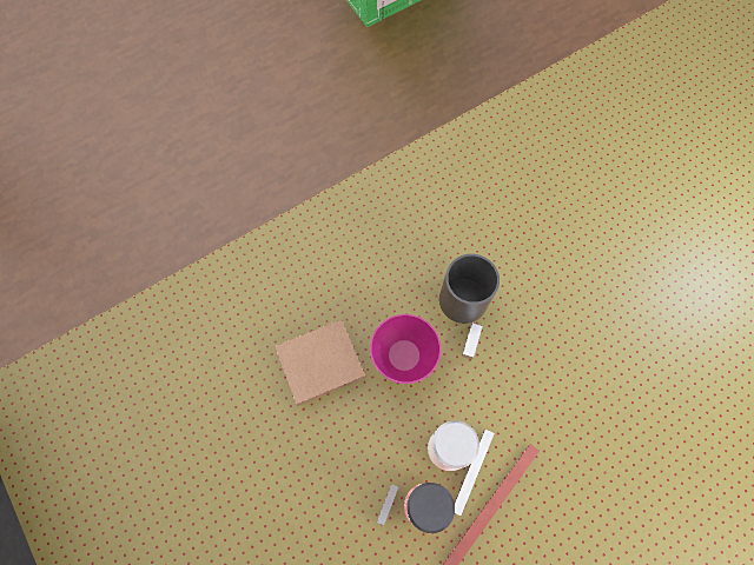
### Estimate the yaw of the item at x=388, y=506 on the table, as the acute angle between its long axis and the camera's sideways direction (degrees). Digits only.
67

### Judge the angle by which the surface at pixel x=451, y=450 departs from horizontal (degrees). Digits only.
0

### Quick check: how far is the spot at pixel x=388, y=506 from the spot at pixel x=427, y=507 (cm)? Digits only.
10

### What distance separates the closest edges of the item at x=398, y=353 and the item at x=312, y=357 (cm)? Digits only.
3

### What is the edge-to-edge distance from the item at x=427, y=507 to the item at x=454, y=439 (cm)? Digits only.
3

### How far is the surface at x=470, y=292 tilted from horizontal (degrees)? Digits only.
0

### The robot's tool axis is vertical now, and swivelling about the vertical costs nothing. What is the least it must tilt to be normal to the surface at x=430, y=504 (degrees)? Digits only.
0

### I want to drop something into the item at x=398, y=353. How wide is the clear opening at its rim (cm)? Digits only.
12

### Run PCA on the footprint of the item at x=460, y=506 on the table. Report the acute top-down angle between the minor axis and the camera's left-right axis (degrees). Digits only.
26

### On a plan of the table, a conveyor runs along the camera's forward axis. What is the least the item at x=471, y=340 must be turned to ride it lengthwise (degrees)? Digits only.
19

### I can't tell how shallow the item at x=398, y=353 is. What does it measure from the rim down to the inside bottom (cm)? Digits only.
6

